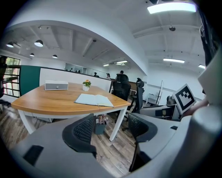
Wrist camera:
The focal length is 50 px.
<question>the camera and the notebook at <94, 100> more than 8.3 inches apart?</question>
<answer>Yes.</answer>
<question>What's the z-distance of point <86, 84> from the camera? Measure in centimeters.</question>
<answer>64 centimeters from the camera.</answer>
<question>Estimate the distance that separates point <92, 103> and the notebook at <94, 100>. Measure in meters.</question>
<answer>I'd say 0.05 meters.</answer>
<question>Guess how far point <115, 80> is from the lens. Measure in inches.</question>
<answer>It's about 51 inches away.</answer>
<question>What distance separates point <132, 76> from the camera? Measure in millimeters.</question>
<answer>Estimated at 4679 millimeters.</answer>
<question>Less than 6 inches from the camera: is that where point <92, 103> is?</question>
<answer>No.</answer>
